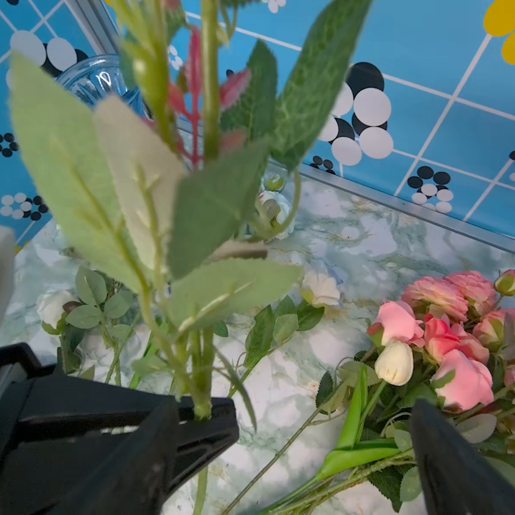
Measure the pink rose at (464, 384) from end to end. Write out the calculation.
True size ≈ 5.2 cm
Endpoints: (451, 407), (478, 361)
Size in pixels = √((478 - 451)² + (407 - 361)²) = 53 px
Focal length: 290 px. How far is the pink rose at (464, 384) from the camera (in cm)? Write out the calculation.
Depth = focal length × true size / size in pixels = 290 × 5.2 / 53 = 28.5 cm
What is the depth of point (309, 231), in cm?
48.2
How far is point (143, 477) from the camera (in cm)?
7.9
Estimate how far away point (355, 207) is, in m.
0.500
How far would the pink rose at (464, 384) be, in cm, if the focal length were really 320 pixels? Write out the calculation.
Depth = focal length × true size / size in pixels = 320 × 5.2 / 53 = 31.4 cm
